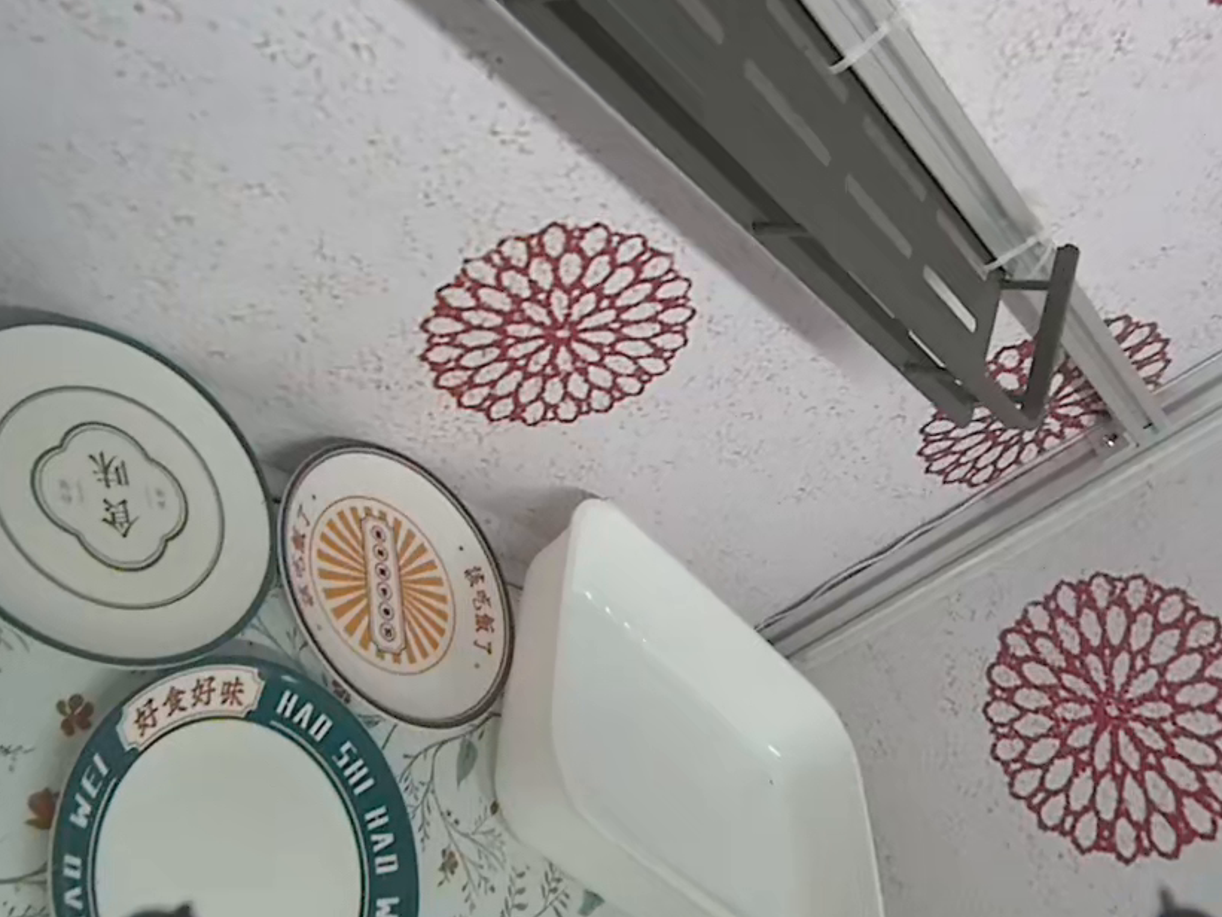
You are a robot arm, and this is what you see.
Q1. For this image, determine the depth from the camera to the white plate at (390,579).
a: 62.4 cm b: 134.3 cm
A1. a

